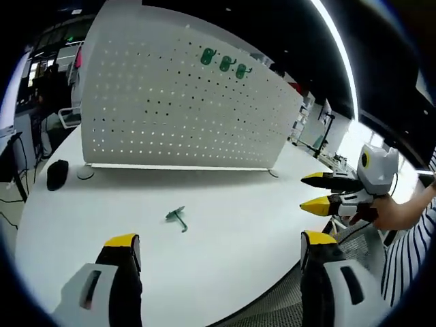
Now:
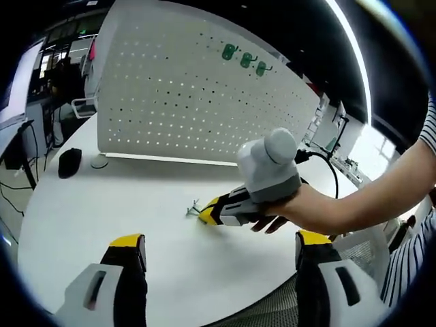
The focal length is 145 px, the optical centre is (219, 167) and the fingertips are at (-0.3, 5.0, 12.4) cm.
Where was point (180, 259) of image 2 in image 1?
[170, 263]
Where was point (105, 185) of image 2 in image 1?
[92, 196]
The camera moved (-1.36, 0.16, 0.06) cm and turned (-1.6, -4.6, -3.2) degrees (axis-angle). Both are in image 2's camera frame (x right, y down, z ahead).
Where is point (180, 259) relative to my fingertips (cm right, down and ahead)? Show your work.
Match in image 1: (170, 263)
Lens distortion: too large to triangulate
Estimated depth ≈ 17.8 cm
Right of the camera ≈ -5.7 cm
Down from the camera ≈ 13.7 cm
From the fingertips = (right, down, depth) - fingertips = (-5.7, 13.7, 17.8) - (-0.3, 5.0, 12.4) = (-5.4, 8.7, 5.4) cm
Between the fingers? no
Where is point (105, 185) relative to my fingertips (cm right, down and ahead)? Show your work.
Match in image 1: (92, 196)
Lens distortion: too large to triangulate
Estimated depth ≈ 22.7 cm
Right of the camera ≈ -23.4 cm
Down from the camera ≈ 3.7 cm
From the fingertips = (right, down, depth) - fingertips = (-23.4, 3.7, 22.7) - (-0.3, 5.0, 12.4) = (-23.1, -1.3, 10.3) cm
Between the fingers? no
